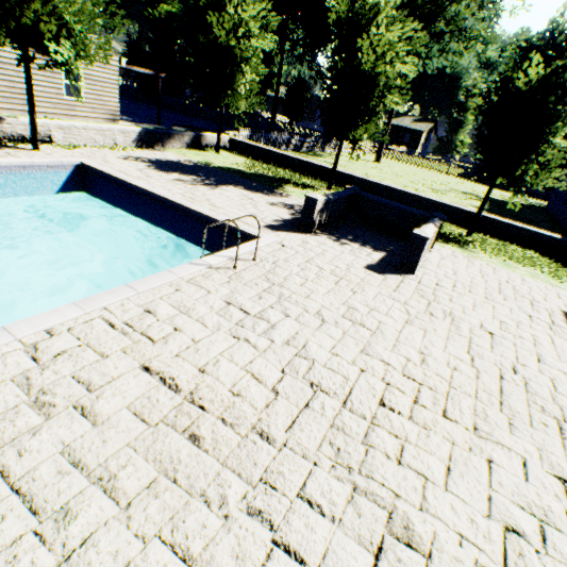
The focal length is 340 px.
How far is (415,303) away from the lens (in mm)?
7229

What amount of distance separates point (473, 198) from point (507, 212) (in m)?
3.35

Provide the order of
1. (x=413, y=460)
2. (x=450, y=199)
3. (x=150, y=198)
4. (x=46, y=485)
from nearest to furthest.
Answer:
(x=46, y=485) → (x=413, y=460) → (x=150, y=198) → (x=450, y=199)

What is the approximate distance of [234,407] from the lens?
12.9 feet

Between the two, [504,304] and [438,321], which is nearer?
[438,321]

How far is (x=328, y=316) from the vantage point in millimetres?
6068

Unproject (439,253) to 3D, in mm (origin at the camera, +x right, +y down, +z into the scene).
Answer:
(5105, -978, 10845)

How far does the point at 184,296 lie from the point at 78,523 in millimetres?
3455

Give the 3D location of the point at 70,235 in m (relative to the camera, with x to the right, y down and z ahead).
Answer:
(-7.54, -1.72, 12.46)

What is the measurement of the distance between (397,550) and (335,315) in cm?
367

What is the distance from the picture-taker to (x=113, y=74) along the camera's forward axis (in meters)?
19.5

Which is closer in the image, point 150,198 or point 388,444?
point 388,444

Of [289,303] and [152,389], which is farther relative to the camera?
[289,303]

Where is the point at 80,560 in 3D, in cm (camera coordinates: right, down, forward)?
(-143, 196, 251)

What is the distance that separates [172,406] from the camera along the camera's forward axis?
3.78m

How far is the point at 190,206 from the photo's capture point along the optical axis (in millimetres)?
9750

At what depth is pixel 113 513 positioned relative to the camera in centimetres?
280

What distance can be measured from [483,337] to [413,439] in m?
3.54

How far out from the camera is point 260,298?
6.16 m

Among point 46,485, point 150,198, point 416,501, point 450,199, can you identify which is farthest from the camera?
point 450,199

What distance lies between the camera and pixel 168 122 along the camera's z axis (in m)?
26.8

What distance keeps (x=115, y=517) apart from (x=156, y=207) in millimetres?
9104

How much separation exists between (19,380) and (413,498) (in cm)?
422
